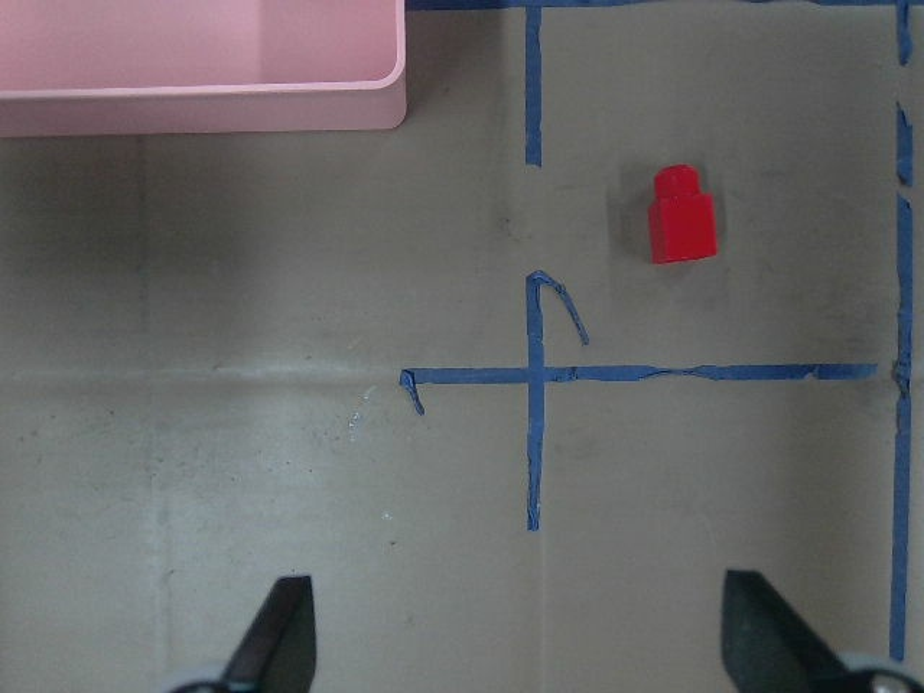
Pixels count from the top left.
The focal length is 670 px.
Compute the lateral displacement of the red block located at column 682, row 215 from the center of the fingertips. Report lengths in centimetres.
Right by 12 centimetres

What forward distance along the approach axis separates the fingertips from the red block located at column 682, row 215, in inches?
10 inches

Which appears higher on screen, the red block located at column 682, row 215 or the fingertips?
The red block located at column 682, row 215

